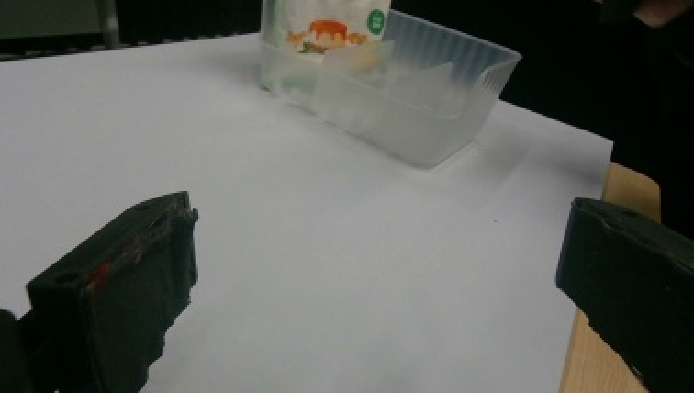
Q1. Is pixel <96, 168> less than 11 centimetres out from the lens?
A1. no

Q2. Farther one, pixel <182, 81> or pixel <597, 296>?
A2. pixel <182, 81>

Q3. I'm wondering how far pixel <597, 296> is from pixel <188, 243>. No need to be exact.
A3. 9 centimetres

